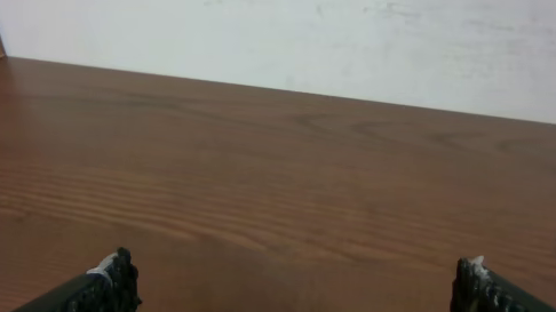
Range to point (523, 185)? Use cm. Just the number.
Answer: 42.5
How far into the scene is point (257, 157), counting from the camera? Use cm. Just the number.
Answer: 44.5
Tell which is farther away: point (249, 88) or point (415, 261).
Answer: point (249, 88)
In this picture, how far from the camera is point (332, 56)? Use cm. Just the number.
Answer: 57.8
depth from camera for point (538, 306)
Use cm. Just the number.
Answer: 6.8
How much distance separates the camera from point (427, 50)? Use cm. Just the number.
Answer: 55.1
